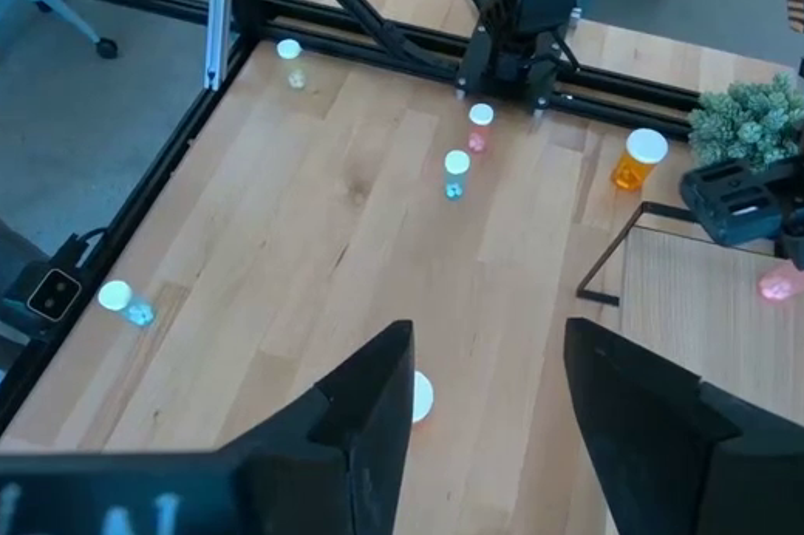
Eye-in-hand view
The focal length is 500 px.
### Please say if the pink bottle at (789, 280) is on the left or right of the tool.
Right

### Report the distance the pink bottle at (789, 280) lies ahead of the fingertips along the gripper's heading.
About 25.2 cm

